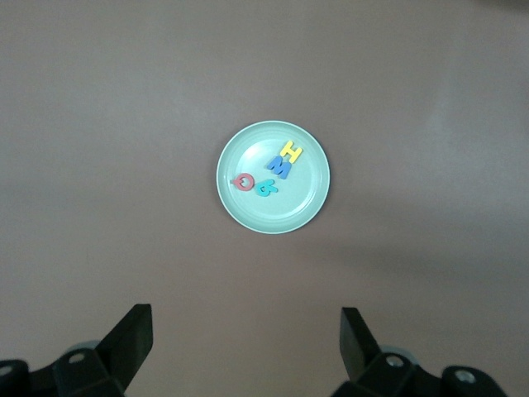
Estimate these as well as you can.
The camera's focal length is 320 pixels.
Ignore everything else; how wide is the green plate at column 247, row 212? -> My estimate is 20.2 centimeters.
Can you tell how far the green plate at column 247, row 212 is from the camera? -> That's 59.3 centimeters.
